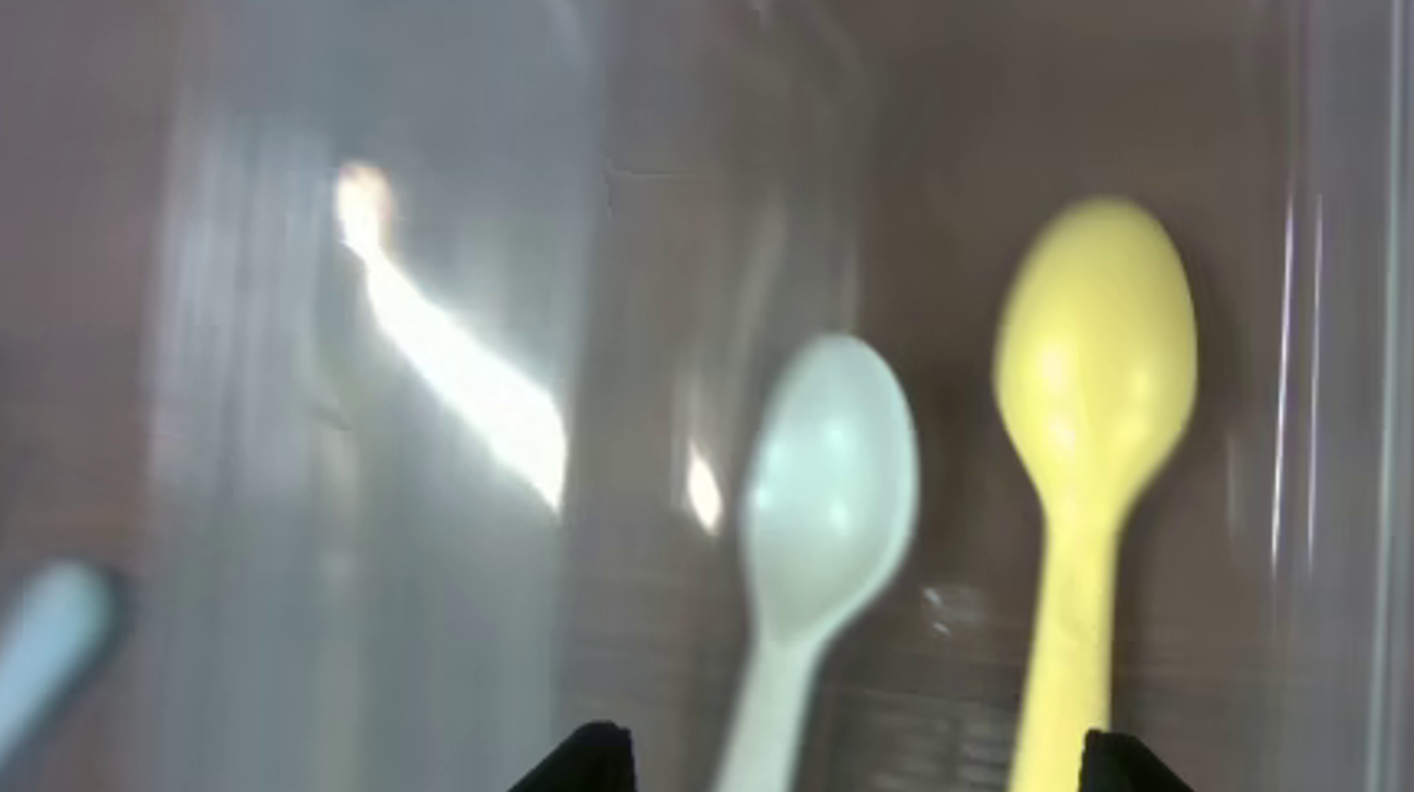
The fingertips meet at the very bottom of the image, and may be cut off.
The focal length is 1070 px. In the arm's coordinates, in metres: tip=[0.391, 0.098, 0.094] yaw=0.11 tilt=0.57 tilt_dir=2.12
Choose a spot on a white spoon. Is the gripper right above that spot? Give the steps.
White spoon: pixel (833, 474)
Going straight down, the gripper lands at: (1010, 620)
Gap right in the picture ~ -0.033 m
Gap up in the picture ~ 0.027 m
Picture right, in the arm's axes = (cos(yaw), sin(yaw)) = (cos(0.11), sin(0.11)) = (0.994, 0.110)
Picture up, in the arm's axes = (-sin(yaw), cos(yaw)) = (-0.110, 0.994)
Move = gap right * picture right + gap up * picture up = -0.033 * (0.994, 0.110) + 0.027 * (-0.110, 0.994) = (-0.036, 0.023) m
Goal = tip + move = (0.391, 0.098) + (-0.036, 0.023) = (0.355, 0.121) m
Distance to move = sqrt((-0.036)**2 + 0.023**2) = 0.043 m
Lined up (within 0.02 m)? 0.043 >= 0.02, so no
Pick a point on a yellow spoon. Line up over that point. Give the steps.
Yellow spoon: pixel (1096, 343)
Going straight down, the gripper lands at: (1010, 620)
Gap right in the picture ~ 0.018 m
Gap up in the picture ~ 0.049 m
Picture right, in the arm's axes = (cos(yaw), sin(yaw)) = (cos(0.11), sin(0.11)) = (0.994, 0.110)
Picture up, in the arm's axes = (-sin(yaw), cos(yaw)) = (-0.110, 0.994)
Move = gap right * picture right + gap up * picture up = 0.018 * (0.994, 0.110) + 0.049 * (-0.110, 0.994) = (0.013, 0.051) m
Goal = tip + move = (0.391, 0.098) + (0.013, 0.051) = (0.404, 0.149) m
Distance to move = sqrt(0.013**2 + 0.051**2) = 0.053 m
Lined up already (within 0.02 m)? 0.053 >= 0.02, so no
